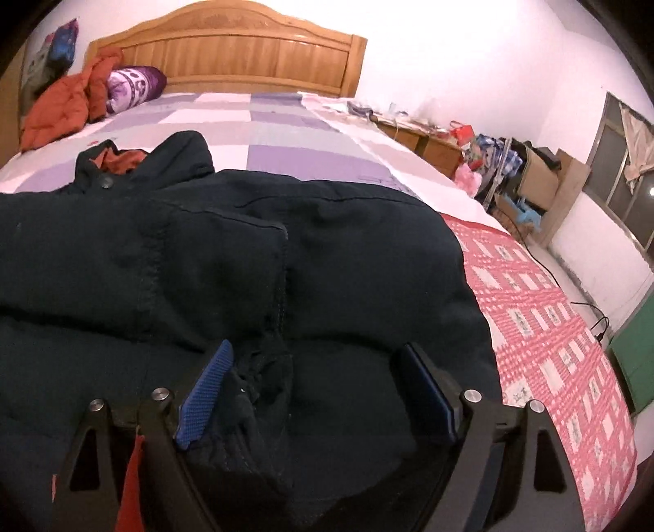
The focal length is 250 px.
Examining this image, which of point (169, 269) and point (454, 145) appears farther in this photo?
point (454, 145)

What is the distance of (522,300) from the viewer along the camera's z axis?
27.0cm

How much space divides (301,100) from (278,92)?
7.49 inches

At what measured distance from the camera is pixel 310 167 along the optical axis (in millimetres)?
421

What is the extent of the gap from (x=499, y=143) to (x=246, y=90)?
88.62 inches

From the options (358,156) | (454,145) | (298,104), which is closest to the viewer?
(358,156)

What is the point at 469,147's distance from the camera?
1.759 meters

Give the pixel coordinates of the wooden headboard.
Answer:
[245, 61]

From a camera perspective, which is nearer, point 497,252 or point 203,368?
point 203,368

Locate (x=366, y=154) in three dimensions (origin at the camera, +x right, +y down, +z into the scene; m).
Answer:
(0.123, -0.322, 0.605)

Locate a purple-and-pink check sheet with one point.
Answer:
(278,123)

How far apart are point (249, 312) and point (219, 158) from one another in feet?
1.225

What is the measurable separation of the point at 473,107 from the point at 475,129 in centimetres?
23.3

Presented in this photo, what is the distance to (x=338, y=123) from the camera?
0.959 meters

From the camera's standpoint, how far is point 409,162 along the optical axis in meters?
0.703

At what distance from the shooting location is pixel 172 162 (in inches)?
9.19

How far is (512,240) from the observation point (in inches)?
18.84

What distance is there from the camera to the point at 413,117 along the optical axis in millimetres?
1629

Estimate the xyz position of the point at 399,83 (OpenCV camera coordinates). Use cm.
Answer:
(59.7, -145.0, 142.3)
